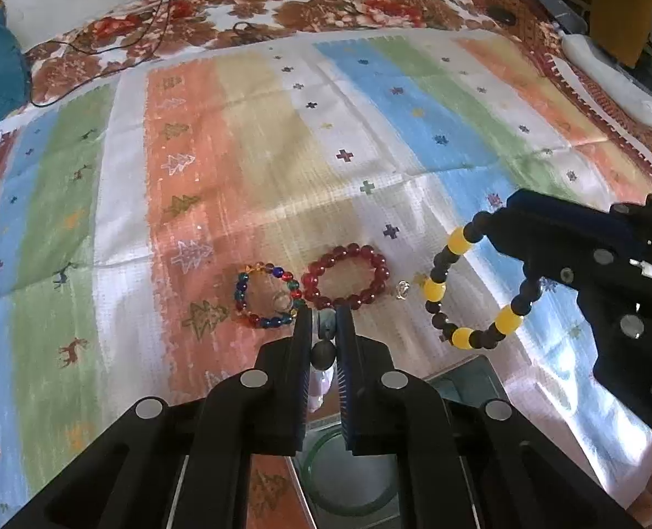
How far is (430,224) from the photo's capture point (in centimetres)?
33.1

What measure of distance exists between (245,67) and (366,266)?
0.41 metres

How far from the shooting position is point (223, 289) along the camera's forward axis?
0.29 meters

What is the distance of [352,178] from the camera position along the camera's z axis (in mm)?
356

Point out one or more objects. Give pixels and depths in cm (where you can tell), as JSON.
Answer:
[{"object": "cloth", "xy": [262, 157], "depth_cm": 37.0}, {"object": "multicolour bracelet", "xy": [269, 294]}, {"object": "yellow-black bracelet", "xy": [476, 294]}, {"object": "tray", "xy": [473, 379], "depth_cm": 21.0}, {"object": "green bangle", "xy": [350, 502]}, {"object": "pale bracelet", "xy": [318, 389]}]

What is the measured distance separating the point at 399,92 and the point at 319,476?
50.1 centimetres

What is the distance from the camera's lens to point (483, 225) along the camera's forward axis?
118 mm

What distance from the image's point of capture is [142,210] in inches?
12.73

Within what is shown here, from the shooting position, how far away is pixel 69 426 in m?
0.20

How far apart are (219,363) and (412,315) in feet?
0.55

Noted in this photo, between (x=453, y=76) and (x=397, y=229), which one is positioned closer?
(x=397, y=229)

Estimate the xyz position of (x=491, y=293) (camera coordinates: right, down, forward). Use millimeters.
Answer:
(154, 30, 288)

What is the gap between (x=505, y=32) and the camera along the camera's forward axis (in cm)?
66.1

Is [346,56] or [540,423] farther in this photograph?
[346,56]

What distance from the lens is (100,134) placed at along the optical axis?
38.1 centimetres

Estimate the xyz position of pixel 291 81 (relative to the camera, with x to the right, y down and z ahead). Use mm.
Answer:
(-53, -278, 460)

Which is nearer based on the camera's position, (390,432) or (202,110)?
(390,432)

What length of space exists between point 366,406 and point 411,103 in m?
0.48
